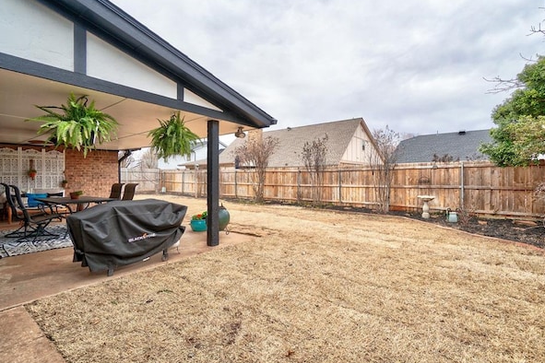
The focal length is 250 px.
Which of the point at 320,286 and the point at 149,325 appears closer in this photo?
the point at 149,325

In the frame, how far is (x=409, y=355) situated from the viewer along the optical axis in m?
1.84

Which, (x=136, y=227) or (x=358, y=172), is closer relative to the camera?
(x=136, y=227)

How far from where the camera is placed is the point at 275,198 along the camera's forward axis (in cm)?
1286

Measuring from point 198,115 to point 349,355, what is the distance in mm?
4042

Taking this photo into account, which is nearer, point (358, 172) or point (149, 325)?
point (149, 325)

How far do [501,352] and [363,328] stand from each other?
3.26 ft

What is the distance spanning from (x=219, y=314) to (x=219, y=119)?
11.1 ft

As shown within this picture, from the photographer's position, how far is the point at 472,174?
7385 mm

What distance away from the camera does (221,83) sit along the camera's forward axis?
4375mm

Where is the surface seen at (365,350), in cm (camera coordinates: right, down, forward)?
(72, 130, 190)

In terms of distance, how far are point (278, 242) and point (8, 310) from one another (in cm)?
382

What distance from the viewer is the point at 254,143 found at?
44.2 ft

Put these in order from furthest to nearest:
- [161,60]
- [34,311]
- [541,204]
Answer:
[541,204], [161,60], [34,311]

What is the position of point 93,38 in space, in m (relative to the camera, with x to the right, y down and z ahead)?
(-2.15, -1.73, 3.08)

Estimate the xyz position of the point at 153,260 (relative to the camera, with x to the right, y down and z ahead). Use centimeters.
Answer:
(-195, 130, 420)

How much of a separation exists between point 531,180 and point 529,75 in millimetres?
2744

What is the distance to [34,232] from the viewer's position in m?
5.89

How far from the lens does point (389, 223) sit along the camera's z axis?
7278 mm

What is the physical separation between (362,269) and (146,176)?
61.8 feet

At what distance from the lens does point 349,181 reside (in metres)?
10.3

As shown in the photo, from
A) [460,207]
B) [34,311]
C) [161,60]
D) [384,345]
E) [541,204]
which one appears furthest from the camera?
[460,207]

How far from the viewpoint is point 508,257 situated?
409 cm
